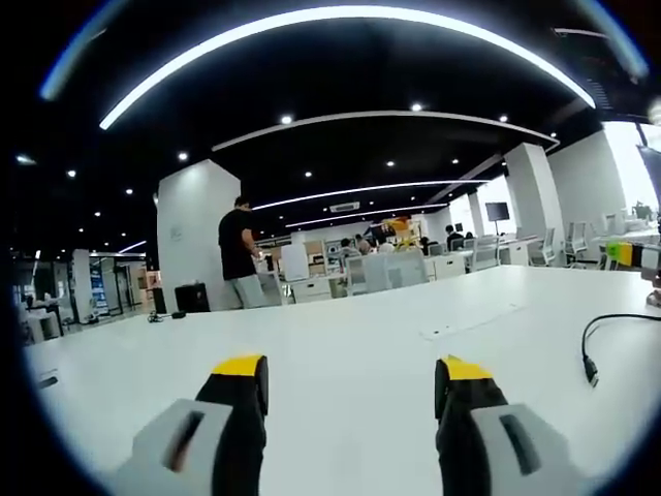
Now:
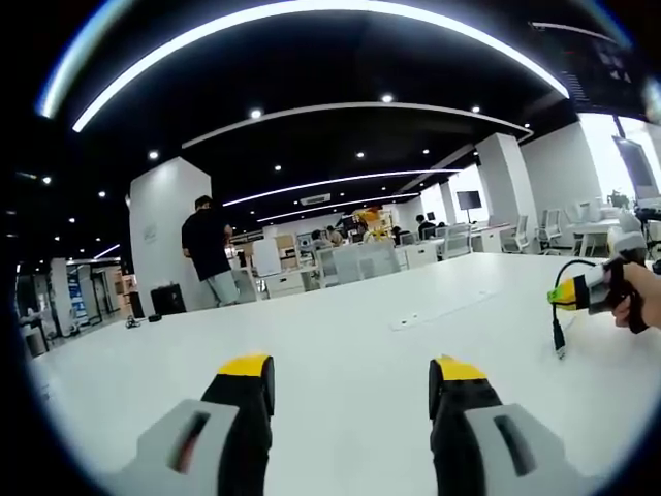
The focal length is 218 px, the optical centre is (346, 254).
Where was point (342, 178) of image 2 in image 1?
[371, 186]
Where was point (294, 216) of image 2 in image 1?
[323, 223]
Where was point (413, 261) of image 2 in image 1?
[441, 272]
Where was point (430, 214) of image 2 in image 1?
[458, 225]
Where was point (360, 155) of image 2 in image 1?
[390, 164]
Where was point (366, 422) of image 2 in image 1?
[388, 431]
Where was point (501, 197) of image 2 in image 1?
[529, 209]
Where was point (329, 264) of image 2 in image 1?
[358, 271]
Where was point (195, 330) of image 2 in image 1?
[218, 329]
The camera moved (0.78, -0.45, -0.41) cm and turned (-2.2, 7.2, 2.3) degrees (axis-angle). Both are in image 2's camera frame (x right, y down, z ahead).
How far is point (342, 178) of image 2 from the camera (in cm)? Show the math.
Match in image 1: (371, 186)
Lens distortion: small
Corrected for the turn = (371, 186) rotated by (2.2, -7.2, -2.3) degrees = (341, 177)
Shift in x = 341 − 342 = -1 px, too small to triangulate
Depth by eye ≈ 496.3 cm
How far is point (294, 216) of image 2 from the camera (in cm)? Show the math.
Match in image 1: (323, 223)
Lens distortion: small
Corrected for the turn = (323, 223) rotated by (2.2, -7.2, -2.3) degrees = (293, 215)
Shift in x = 293 − 294 = -1 px, too small to triangulate
Depth by eye ≈ 530.7 cm
